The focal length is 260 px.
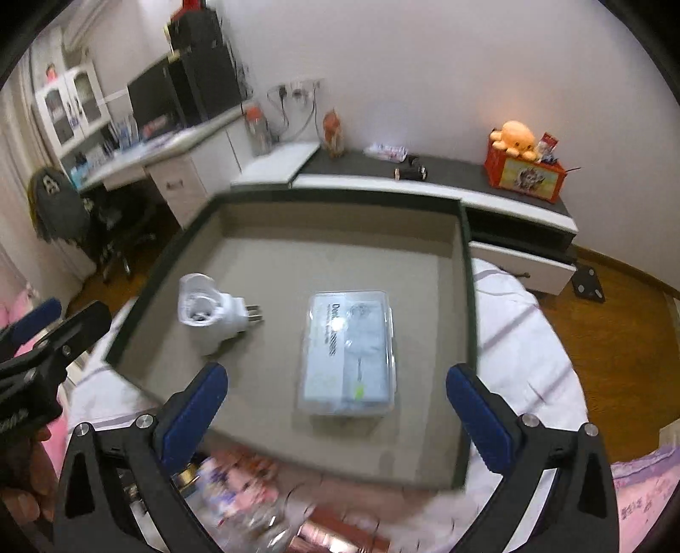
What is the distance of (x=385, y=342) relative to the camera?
16.6cm

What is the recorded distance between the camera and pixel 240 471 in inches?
5.35

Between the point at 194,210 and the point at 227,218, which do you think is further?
the point at 194,210

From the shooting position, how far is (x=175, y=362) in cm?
21.0

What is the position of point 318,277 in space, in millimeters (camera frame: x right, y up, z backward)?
(-15, 13, -251)

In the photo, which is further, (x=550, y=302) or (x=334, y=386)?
(x=550, y=302)

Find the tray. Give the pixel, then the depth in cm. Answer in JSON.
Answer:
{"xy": [466, 298], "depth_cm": 16.9}

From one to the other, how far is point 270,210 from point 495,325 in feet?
0.859

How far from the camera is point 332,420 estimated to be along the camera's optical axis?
16.8 centimetres

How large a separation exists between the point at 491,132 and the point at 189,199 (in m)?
1.282

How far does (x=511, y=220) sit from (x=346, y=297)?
898mm

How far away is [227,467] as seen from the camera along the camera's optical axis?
13.8cm

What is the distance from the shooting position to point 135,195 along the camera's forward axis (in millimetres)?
1327

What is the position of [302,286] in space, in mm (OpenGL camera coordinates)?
(-30, 4, -246)

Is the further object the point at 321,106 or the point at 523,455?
the point at 321,106

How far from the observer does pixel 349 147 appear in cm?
113.7

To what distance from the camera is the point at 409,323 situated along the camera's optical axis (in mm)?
208

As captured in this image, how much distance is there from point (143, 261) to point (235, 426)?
1.884 metres
